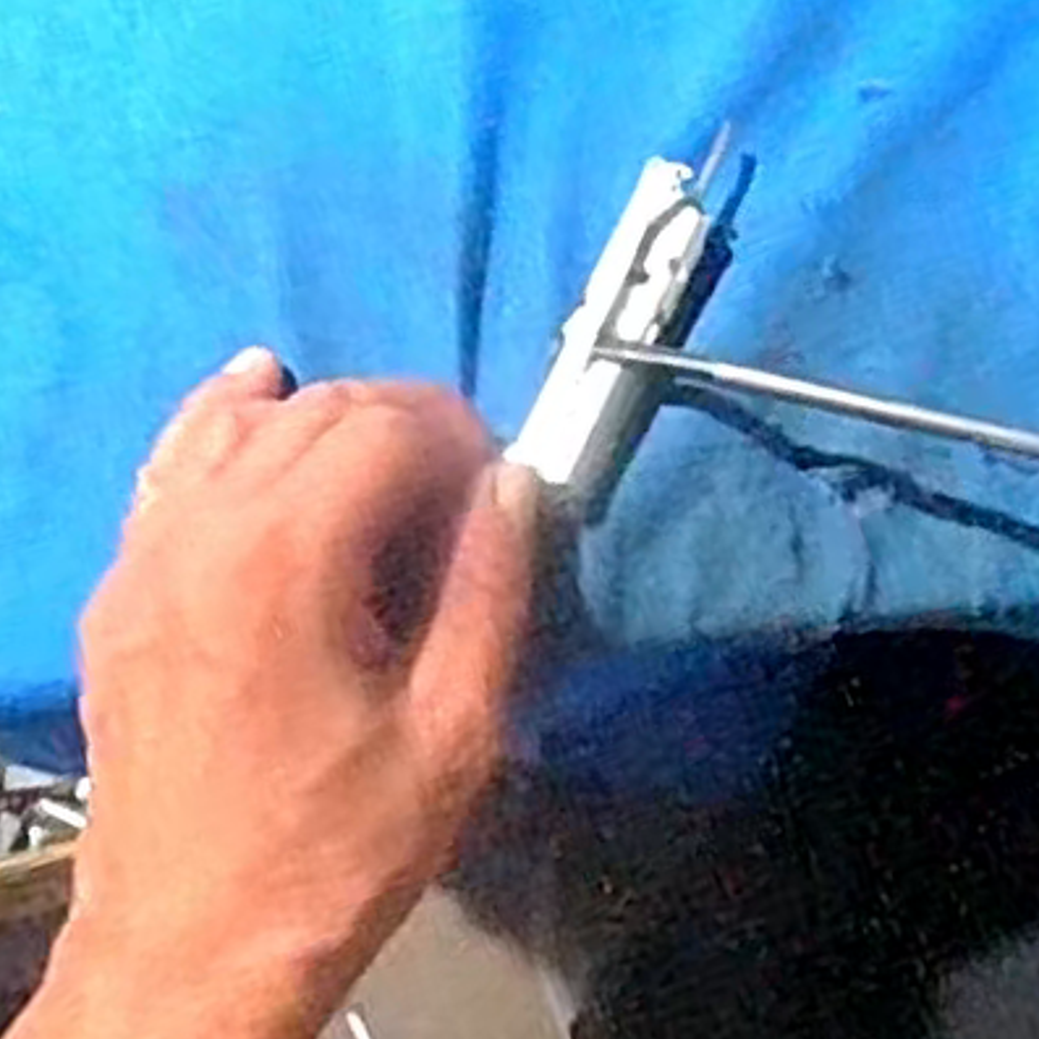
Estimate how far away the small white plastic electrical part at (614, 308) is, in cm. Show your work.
Edge pixels: (726, 133), (549, 498)
Actual size ≈ 9.0 cm
Size in the image = √((726 − 549)² + (498 − 133)²) = 406 px
Focal length ≈ 1650 px
Depth = focal length × actual size / size in the image = 1650 × 9.0 / 406 = 36.6 cm
